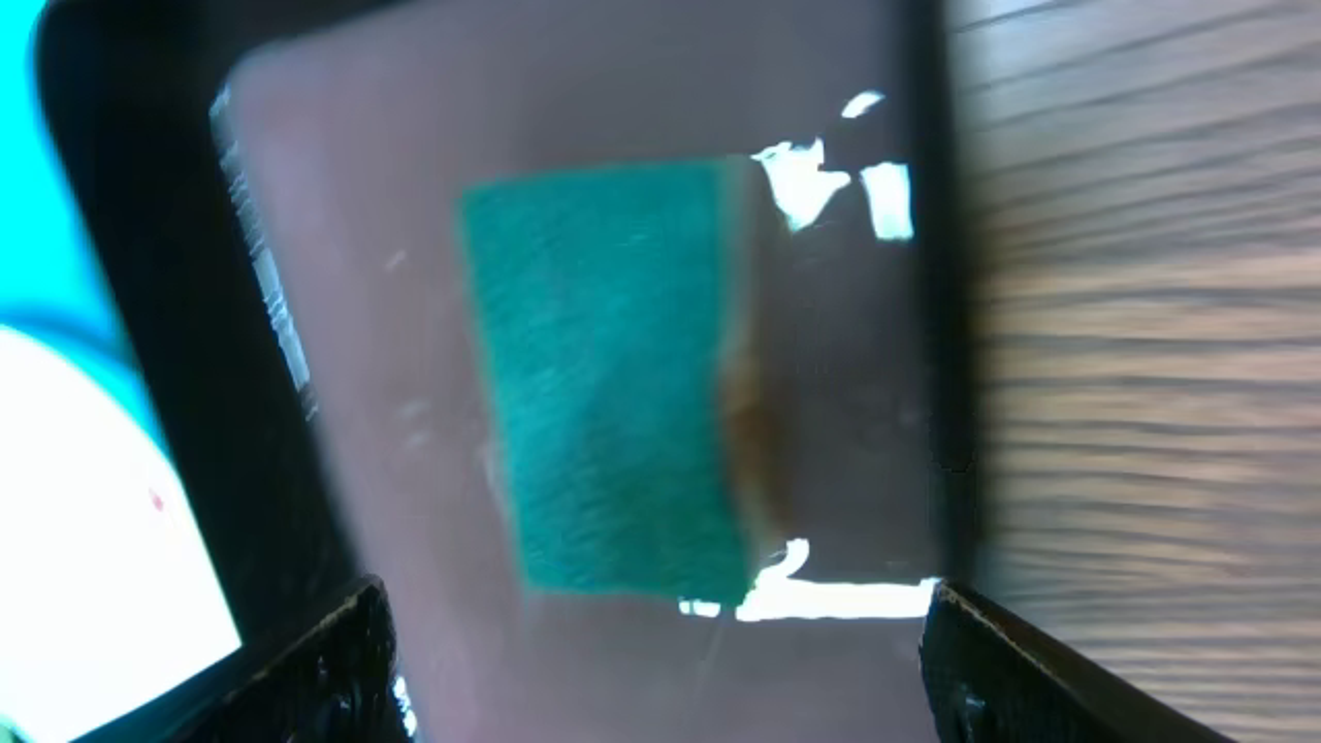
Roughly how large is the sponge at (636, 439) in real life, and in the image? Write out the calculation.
True span ≈ 8.8 cm
Endpoints: (617, 166), (648, 594)
Span in pixels = √((648 − 617)² + (594 − 166)²) = 429 px
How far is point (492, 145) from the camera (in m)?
0.156
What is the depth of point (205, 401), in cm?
17.1
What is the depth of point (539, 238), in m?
0.128
